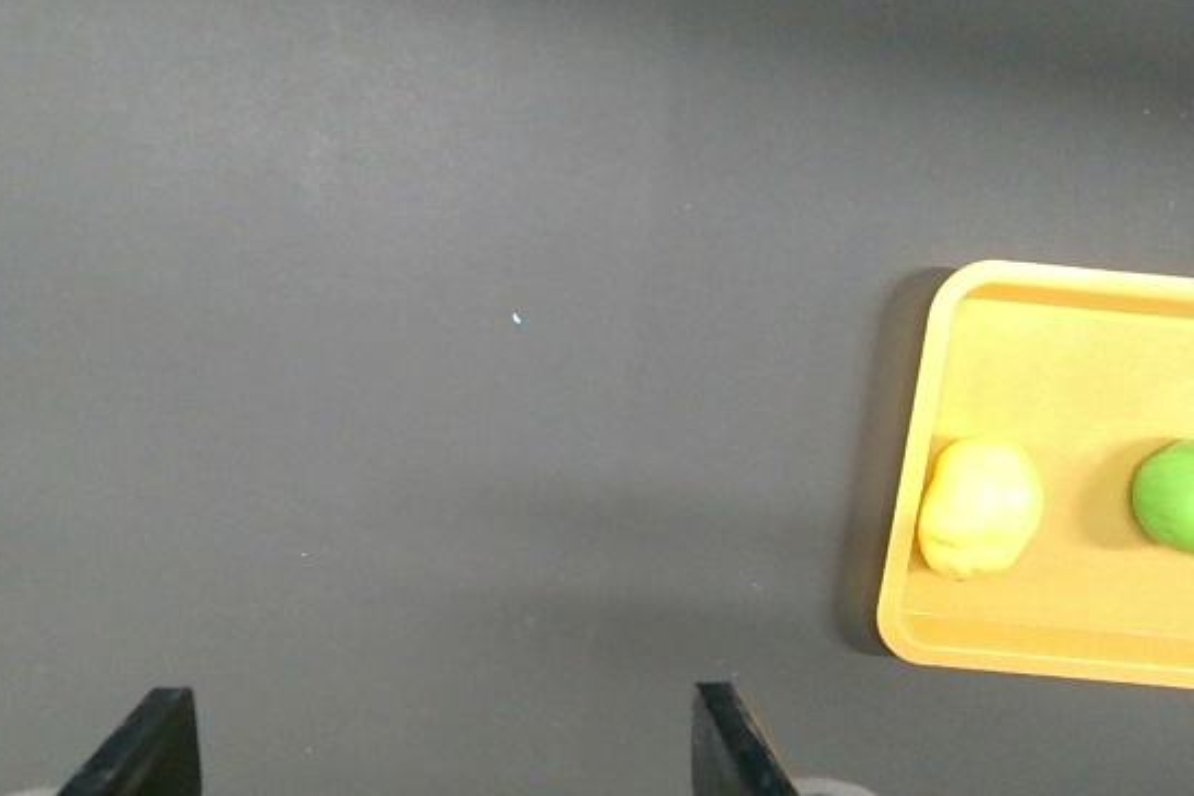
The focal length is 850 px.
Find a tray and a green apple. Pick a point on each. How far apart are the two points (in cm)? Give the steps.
Tray: pixel (1066, 361), depth ~ 54.5 cm
Green apple: pixel (1162, 493), depth ~ 52.8 cm
Difference in the image plane ~ 9.7 cm
Depth difference = 54.5 - 52.8 = 1.7 cm
Straight-line distance = sqrt(difference in the image plane**2 + depth difference**2) = sqrt(9.7**2 + 1.7**2) = 9.8 cm
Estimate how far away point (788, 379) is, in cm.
55.2
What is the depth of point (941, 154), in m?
0.53
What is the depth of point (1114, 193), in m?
0.53
